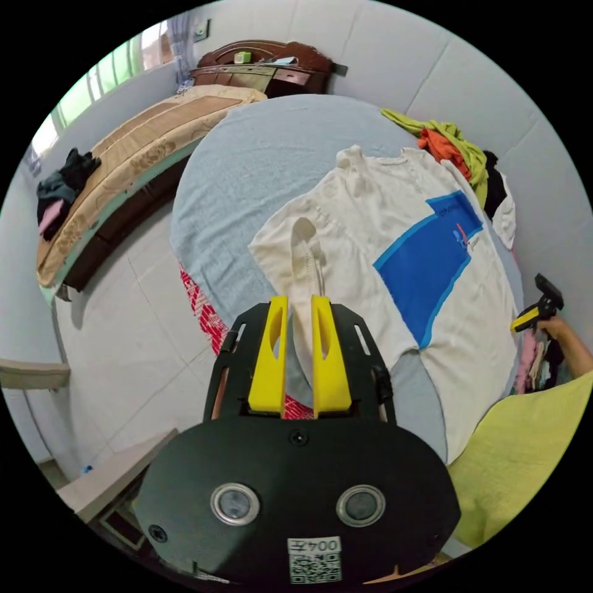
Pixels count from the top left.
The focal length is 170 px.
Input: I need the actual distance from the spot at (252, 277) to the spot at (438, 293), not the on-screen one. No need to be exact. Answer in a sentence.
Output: In the real scene, the spot at (252, 277) and the spot at (438, 293) are separated by 31cm, point to point.
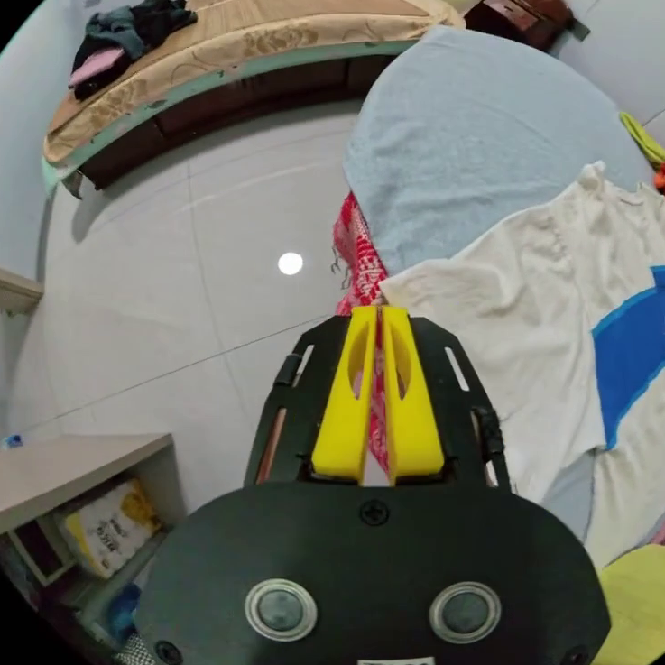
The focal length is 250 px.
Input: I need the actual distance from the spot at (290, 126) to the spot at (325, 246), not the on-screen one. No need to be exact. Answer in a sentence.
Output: In the real scene, the spot at (290, 126) and the spot at (325, 246) are separated by 77cm, point to point.
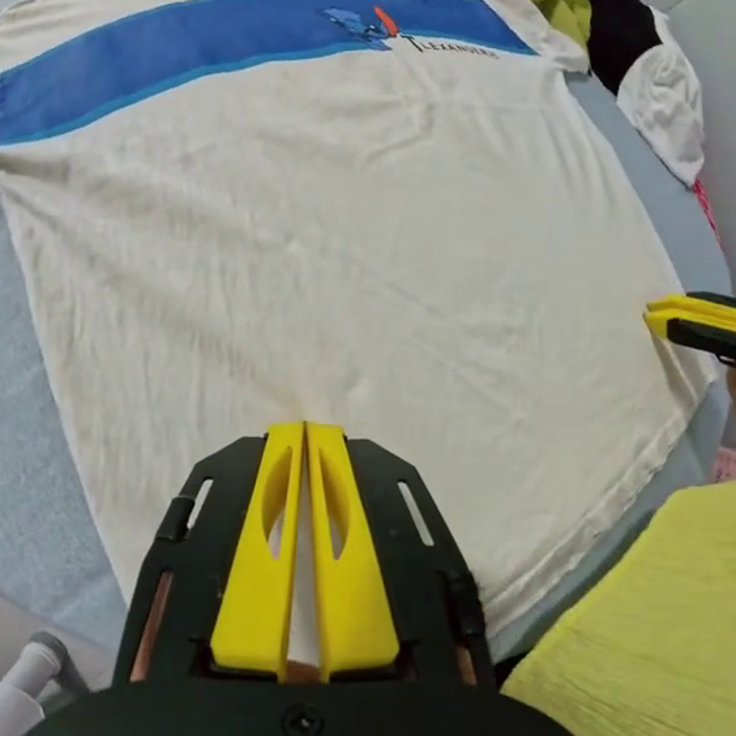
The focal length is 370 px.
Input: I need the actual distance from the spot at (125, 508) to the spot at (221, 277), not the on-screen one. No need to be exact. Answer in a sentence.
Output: In the real scene, the spot at (125, 508) and the spot at (221, 277) are separated by 13cm, point to point.
